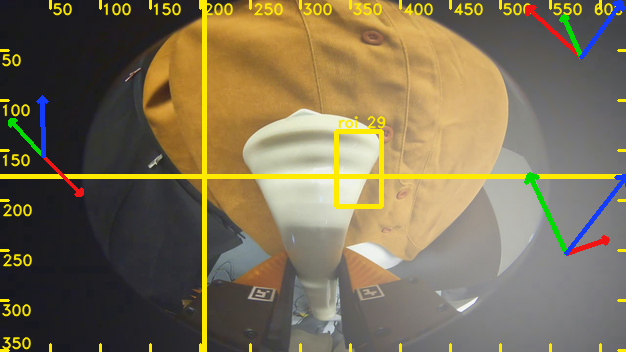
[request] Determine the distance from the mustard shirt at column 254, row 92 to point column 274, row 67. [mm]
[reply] 24 mm
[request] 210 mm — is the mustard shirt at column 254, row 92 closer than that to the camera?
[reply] yes
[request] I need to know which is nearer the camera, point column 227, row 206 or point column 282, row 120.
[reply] point column 282, row 120
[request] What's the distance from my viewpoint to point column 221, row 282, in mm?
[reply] 62 mm
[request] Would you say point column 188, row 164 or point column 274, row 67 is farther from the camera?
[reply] point column 188, row 164
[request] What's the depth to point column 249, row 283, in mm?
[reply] 75 mm
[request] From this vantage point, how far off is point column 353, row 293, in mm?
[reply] 66 mm
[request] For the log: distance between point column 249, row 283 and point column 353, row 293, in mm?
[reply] 63 mm
